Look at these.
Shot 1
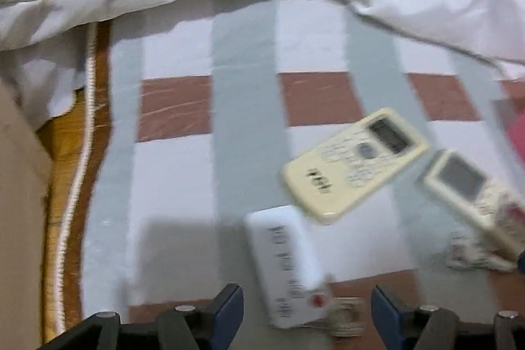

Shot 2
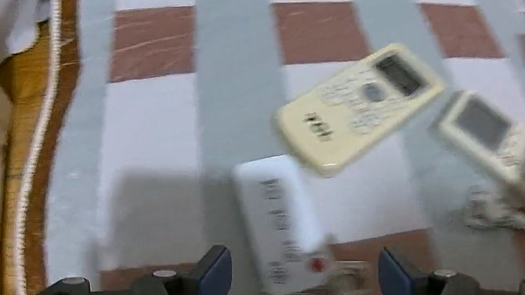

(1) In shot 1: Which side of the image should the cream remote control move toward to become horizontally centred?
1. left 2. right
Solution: 1
